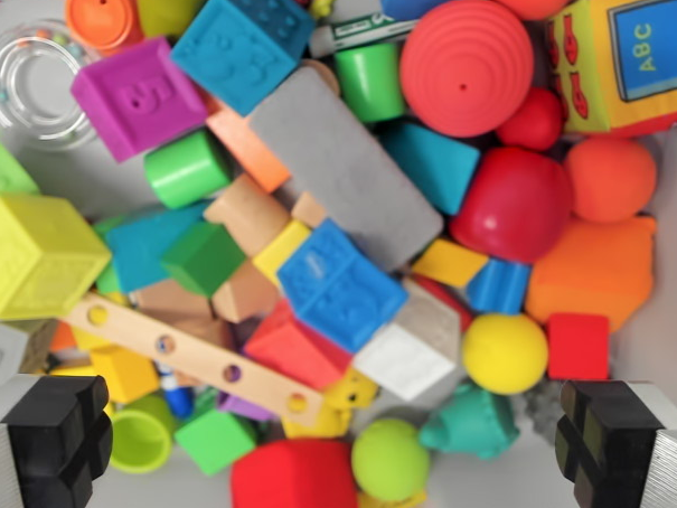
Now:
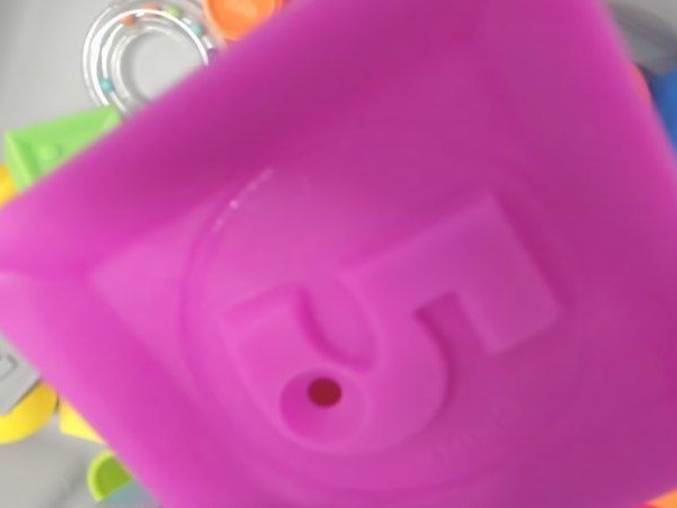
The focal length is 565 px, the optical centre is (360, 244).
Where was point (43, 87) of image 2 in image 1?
out of view
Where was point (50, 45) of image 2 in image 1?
out of view
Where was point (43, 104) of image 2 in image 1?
out of view
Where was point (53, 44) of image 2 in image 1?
out of view
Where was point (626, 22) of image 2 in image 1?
out of view
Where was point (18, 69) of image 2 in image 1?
out of view
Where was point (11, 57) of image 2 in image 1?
out of view
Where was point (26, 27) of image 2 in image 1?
out of view
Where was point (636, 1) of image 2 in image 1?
out of view
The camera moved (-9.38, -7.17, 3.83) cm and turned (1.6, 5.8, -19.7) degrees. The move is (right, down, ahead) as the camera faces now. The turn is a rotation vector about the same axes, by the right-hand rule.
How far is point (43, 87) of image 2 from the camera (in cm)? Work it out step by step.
Same point in image 1: out of view, so can't triangulate
Depth by eye ≈ 36.7 cm
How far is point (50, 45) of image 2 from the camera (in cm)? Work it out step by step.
Same point in image 1: out of view, so can't triangulate
Depth by eye ≈ 35.7 cm
